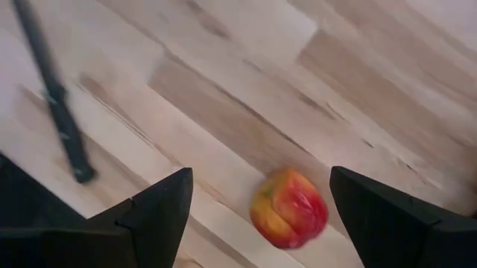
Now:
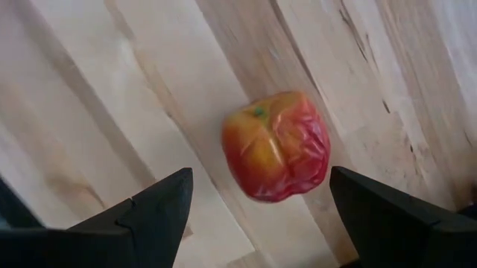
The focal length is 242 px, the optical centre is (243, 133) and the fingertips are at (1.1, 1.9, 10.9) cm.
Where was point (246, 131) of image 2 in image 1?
[260, 212]
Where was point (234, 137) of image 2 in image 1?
[255, 217]
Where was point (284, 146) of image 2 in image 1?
[284, 217]
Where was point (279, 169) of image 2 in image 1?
[287, 231]
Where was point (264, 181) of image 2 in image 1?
[283, 240]
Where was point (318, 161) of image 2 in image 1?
[311, 219]
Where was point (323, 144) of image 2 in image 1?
[310, 205]
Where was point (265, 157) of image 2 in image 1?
[276, 226]
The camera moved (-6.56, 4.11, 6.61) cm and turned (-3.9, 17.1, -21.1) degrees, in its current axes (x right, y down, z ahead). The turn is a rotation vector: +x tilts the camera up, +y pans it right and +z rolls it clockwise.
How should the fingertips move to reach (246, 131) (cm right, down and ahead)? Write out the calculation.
In image 1: (260, 212)
Lens distortion: small
With the camera's turn undone = (260, 212) rotated by (3.9, -17.1, 21.1) degrees = (161, 185)
Shift in x = 161 − 246 = -85 px
Pixels from centre = 161 − 243 = -82 px
Depth = (focal length × move right − pixels from centre × move ahead) ÷ shift = (242 × (-6.56) − (-82) × 6.61) ÷ (-85) = (-1587.52 − (-542.02)) ÷ (-85) = -1045.5 ÷ (-85) = 12.3 cm
Right of the camera = (x − centre x) × depth ÷ focal length = (246 − 243) × 12.3 ÷ 242 = 0.2 cm
Down from the camera = (y − centre y) × depth ÷ focal length = (131 − 133) × 12.3 ÷ 242 = -0.1 cm
From the fingertips = (right, down, depth) − fingertips = (0.2, -0.1, 12.3) − (1.1, 1.9, 10.9) = (-0.9, -2.0, 1.4) cm
Is that point where the fingertips would close? no
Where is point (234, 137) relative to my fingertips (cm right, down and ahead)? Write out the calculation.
In image 1: (255, 217)
Lens distortion: small
With the camera's turn undone = (255, 217) rotated by (3.9, -17.1, 21.1) degrees = (154, 188)
Shift in x = 154 − 234 = -80 px
Pixels from centre = 154 − 243 = -89 px
Depth = (focal length × move right − pixels from centre × move ahead) ÷ shift = (242 × (-6.56) − (-89) × 6.61) ÷ (-80) = (-1587.52 − (-588.29)) ÷ (-80) = -999.23 ÷ (-80) = 12.5 cm
Right of the camera = (x − centre x) × depth ÷ focal length = (234 − 243) × 12.5 ÷ 242 = -0.5 cm
Down from the camera = (y − centre y) × depth ÷ focal length = (137 − 133) × 12.5 ÷ 242 = 0.2 cm
From the fingertips = (right, down, depth) − fingertips = (-0.5, 0.2, 12.5) − (1.1, 1.9, 10.9) = (-1.6, -1.7, 1.6) cm
Is that point where the fingertips would close? no
